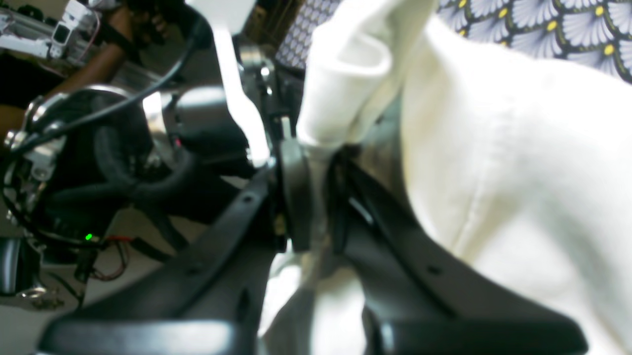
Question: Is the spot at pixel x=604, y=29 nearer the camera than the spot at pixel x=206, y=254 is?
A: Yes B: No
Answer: B

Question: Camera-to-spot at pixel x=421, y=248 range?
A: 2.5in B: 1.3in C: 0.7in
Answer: A

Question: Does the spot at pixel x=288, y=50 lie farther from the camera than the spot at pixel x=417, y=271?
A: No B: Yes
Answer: B

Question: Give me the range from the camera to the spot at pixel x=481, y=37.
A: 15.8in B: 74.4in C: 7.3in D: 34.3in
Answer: C

